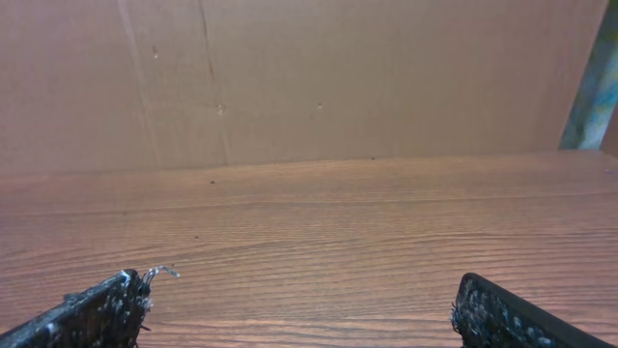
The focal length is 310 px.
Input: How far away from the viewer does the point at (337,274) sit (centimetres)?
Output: 35.2 cm, roughly.
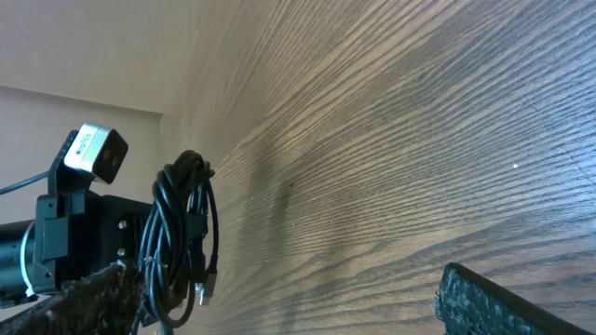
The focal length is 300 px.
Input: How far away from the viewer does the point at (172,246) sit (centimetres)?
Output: 18.5 cm, roughly.
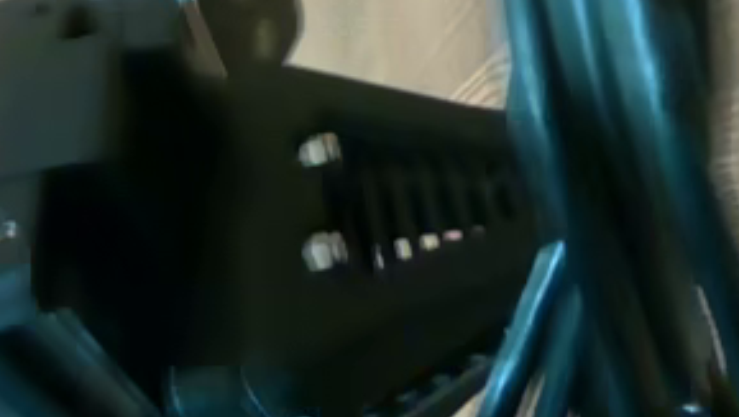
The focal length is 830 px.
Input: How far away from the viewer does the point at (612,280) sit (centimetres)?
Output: 8.1 cm, roughly.
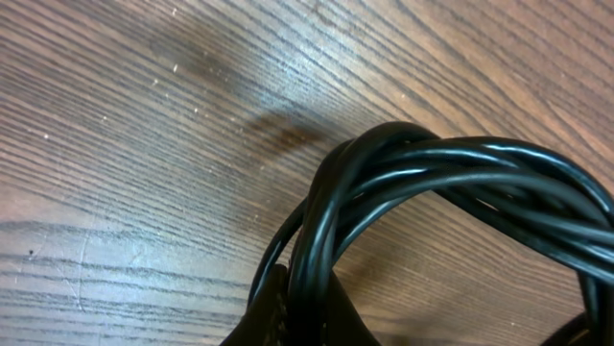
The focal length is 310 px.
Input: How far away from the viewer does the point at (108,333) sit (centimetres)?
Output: 16.4 cm, roughly.
